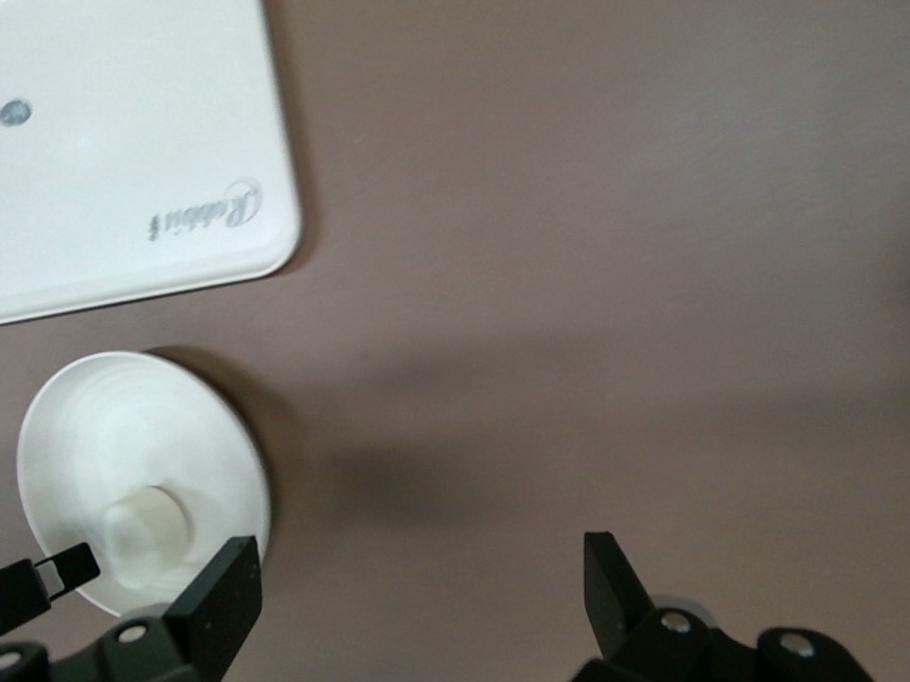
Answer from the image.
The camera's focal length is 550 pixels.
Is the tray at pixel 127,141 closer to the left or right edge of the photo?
Left
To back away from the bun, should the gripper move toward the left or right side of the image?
Right
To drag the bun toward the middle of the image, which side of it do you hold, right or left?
Right
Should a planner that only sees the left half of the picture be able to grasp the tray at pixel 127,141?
Yes
